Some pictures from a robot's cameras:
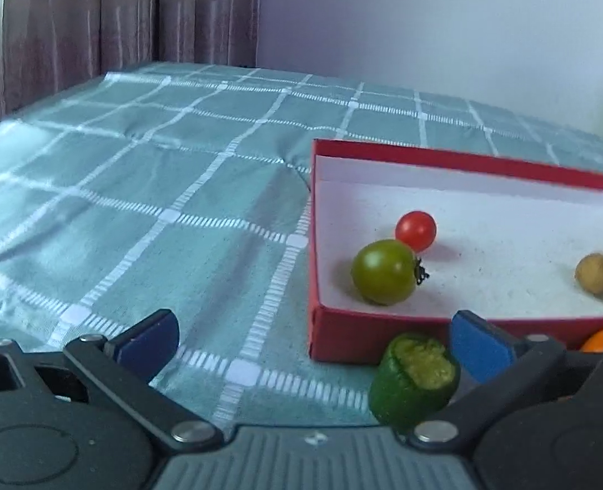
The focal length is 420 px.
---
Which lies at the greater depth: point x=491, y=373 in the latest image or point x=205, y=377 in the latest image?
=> point x=205, y=377 in the latest image
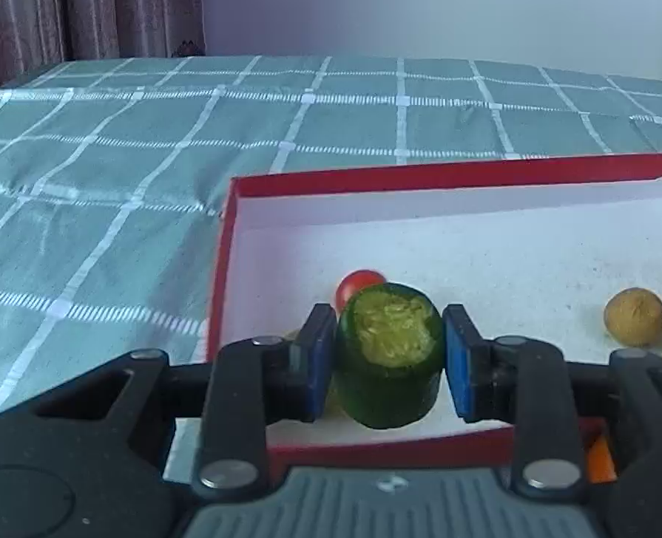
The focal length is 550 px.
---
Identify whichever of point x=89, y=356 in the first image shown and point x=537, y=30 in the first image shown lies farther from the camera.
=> point x=537, y=30 in the first image shown
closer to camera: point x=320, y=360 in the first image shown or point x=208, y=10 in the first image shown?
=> point x=320, y=360 in the first image shown
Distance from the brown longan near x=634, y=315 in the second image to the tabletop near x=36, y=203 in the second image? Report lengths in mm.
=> ~386 millimetres
